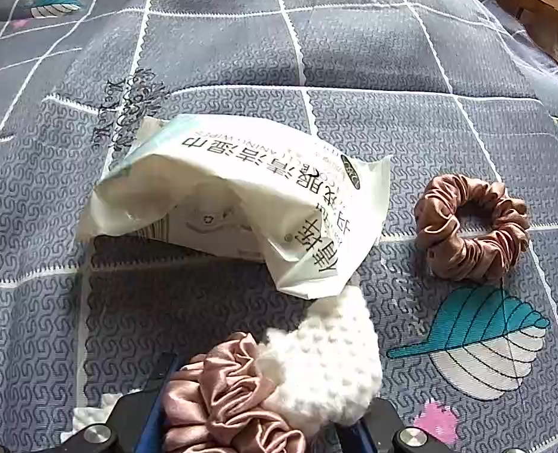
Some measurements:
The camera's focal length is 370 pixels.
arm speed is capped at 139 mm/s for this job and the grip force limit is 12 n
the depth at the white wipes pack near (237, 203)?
11.6 centimetres
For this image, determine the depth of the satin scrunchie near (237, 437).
7.8 centimetres
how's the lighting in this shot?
bright, with some glare
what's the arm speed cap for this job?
the arm speed is capped at 139 mm/s.
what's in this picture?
a white pack of wipes, satin scrunchies and a fluffy white item lie on a grey patterned fabric, with parts of a gripper at the bottom edge.
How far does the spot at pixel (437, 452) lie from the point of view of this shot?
6.7 centimetres
